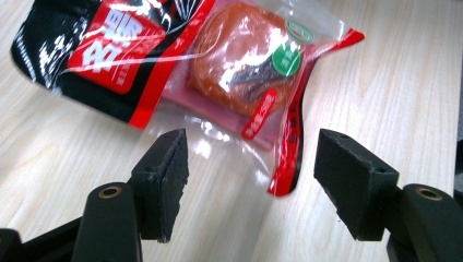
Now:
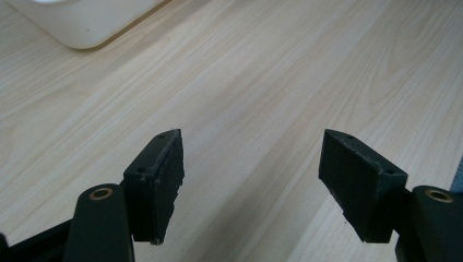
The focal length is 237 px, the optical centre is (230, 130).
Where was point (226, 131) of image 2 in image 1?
out of view
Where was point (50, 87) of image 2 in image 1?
out of view
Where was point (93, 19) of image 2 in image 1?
out of view
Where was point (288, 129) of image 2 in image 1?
out of view
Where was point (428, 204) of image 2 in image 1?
on the gripper
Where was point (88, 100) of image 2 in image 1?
out of view
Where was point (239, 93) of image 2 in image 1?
out of view
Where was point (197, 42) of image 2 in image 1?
out of view
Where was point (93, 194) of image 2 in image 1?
on the gripper
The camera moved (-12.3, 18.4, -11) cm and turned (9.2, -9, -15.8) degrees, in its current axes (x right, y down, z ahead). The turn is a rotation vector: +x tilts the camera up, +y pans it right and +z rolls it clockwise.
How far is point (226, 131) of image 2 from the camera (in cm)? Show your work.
In image 1: out of view, so can't triangulate
Depth by eye ~ 16.7 cm
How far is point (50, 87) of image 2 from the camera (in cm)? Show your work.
In image 1: out of view, so can't triangulate
Depth by eye ~ 18.0 cm
